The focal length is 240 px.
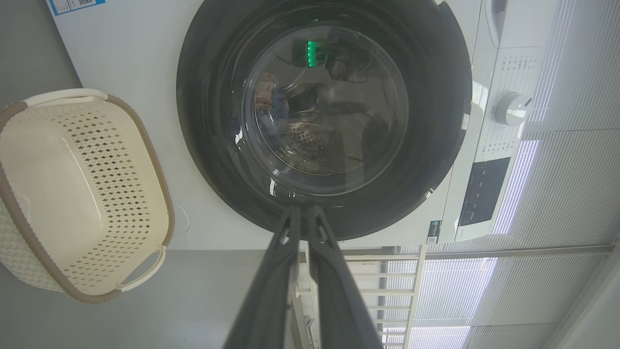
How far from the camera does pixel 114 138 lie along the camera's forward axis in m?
0.424

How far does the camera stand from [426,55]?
34.6 centimetres

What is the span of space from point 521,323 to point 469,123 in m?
1.014

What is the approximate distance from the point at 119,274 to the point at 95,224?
0.158 metres

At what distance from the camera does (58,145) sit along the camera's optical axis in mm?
403

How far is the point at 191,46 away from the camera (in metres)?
0.350

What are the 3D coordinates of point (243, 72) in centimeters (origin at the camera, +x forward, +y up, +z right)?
(38.8, 19.0, -11.2)

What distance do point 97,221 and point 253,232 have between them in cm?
31.8

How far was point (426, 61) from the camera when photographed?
0.350m

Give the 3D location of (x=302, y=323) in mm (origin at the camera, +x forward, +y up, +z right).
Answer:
(2012, -1181, -70)

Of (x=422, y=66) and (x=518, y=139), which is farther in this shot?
(x=518, y=139)

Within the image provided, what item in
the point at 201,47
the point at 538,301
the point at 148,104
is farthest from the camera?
the point at 538,301

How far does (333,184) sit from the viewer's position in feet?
1.597

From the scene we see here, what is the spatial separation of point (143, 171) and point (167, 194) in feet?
0.203

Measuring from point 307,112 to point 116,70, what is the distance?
35.0 centimetres

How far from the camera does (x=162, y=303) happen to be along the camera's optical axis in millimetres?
637

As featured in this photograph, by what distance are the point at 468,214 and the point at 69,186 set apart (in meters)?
0.798

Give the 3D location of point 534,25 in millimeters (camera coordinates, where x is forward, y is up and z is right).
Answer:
(344, 254, 350)

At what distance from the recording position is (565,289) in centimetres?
80.0

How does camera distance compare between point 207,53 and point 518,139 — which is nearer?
point 207,53

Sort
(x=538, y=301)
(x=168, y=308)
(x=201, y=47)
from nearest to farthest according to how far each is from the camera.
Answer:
(x=201, y=47) < (x=168, y=308) < (x=538, y=301)

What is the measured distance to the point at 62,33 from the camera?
37.9cm

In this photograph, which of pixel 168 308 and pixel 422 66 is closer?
pixel 422 66
